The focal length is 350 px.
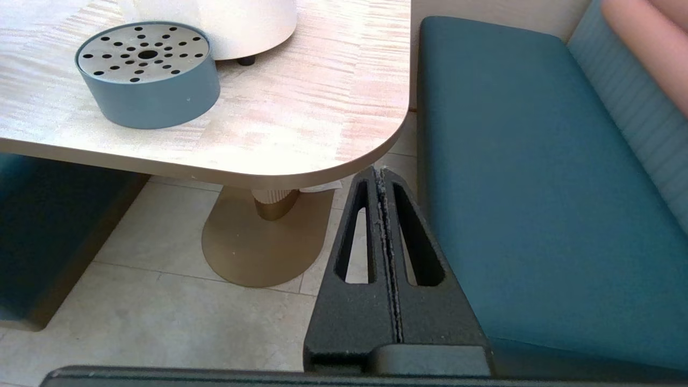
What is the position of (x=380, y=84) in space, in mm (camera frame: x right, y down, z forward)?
(43, -130, 410)

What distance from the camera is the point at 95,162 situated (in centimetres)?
31.2

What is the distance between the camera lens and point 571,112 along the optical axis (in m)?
0.949

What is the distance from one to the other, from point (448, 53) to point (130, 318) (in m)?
1.215

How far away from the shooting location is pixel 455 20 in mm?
1278

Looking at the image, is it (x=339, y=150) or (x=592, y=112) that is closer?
(x=339, y=150)

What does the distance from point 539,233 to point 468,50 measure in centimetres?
72.0

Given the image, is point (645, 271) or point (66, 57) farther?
point (645, 271)

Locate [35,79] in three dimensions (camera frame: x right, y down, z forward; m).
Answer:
(-0.332, -0.124, 0.370)

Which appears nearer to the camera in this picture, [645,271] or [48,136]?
[48,136]

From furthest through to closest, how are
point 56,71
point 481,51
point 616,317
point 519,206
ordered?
point 481,51 > point 519,206 > point 616,317 > point 56,71

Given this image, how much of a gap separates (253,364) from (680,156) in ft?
3.728

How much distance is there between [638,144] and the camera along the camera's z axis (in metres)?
0.904

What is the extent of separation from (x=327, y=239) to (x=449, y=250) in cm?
53.1

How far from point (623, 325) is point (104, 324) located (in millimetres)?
1155

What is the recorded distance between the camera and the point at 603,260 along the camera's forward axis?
0.654m

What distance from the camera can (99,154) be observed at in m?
0.306

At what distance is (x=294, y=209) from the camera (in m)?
1.160

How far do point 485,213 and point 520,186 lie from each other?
12.7cm

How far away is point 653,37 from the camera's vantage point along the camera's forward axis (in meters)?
0.823

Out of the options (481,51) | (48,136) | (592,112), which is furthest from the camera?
(481,51)

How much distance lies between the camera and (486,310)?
0.575 metres

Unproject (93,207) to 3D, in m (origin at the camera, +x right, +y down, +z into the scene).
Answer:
(-0.696, 0.036, 0.954)
